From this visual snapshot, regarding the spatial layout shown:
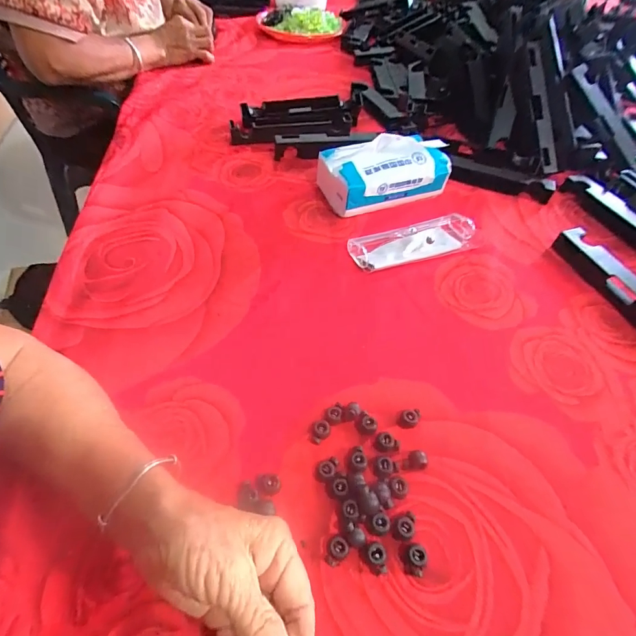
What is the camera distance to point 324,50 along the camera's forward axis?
84.0 centimetres

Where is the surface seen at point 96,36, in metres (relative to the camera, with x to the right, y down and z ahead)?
(-0.387, -0.492, 0.652)

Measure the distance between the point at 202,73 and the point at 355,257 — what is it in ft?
1.972

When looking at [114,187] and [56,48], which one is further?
[56,48]

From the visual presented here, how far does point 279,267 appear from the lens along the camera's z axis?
0.428 metres

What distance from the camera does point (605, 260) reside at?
416mm

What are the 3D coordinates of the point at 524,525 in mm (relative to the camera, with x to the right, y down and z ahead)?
(152, 153, 274)

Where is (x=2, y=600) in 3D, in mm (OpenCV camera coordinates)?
(-191, 171, 226)

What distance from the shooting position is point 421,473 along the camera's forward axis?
0.295m

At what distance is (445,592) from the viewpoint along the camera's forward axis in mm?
249

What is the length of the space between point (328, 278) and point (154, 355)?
19.8 centimetres

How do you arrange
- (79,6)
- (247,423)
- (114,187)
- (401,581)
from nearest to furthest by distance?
(401,581), (247,423), (114,187), (79,6)

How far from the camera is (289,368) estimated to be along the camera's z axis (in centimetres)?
35.2

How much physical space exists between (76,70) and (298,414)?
2.246 feet

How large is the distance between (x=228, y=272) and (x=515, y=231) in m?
0.367

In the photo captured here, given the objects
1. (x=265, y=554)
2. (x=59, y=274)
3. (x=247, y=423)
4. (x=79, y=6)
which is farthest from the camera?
(x=79, y=6)

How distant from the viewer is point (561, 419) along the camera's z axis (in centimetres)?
32.7

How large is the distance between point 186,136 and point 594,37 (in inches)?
26.29

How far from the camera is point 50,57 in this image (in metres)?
0.594

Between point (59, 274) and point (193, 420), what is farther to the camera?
point (59, 274)

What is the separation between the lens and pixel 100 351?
1.146ft

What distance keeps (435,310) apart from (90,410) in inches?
12.79
